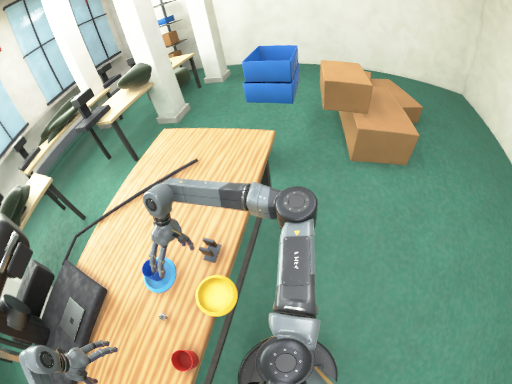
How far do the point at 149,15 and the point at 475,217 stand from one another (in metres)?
4.729

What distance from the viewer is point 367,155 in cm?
207.6

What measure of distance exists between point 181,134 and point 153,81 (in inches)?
73.42

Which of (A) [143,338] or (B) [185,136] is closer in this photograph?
(A) [143,338]

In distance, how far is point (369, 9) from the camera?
273.4cm

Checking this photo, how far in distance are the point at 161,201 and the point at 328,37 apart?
477.9 centimetres

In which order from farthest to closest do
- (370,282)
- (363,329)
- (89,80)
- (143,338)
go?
(89,80) > (370,282) > (363,329) > (143,338)

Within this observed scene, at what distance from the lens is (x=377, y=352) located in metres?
1.059

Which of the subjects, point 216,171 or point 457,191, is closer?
point 216,171

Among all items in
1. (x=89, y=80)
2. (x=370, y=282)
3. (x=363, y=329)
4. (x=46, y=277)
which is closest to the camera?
(x=46, y=277)

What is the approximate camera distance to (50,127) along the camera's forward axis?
2264mm

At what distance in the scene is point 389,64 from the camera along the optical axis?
3.517 m

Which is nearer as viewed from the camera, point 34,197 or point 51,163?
point 34,197

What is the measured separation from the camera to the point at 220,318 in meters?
1.405

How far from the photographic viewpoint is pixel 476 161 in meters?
1.915

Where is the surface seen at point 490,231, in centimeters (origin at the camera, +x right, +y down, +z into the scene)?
(261.0, 44.0, 132.4)

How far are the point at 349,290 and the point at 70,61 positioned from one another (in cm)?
535.4

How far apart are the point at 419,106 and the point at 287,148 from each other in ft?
6.953

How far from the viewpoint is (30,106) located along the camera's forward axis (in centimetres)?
251.4

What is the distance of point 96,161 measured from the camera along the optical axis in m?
2.975

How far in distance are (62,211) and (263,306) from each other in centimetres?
324.1

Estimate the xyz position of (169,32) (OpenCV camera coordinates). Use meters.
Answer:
(-2.037, -3.757, 3.795)

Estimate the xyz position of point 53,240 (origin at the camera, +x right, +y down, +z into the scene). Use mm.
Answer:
(-2895, 693, 2043)
